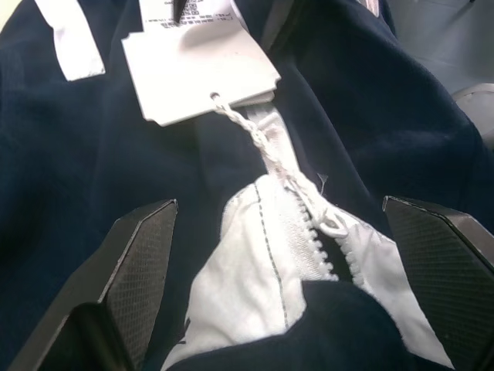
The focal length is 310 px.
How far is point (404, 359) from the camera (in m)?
0.09
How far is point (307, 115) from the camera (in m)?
0.15
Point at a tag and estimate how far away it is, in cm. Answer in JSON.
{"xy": [186, 63], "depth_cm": 15.7}
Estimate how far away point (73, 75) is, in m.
0.16
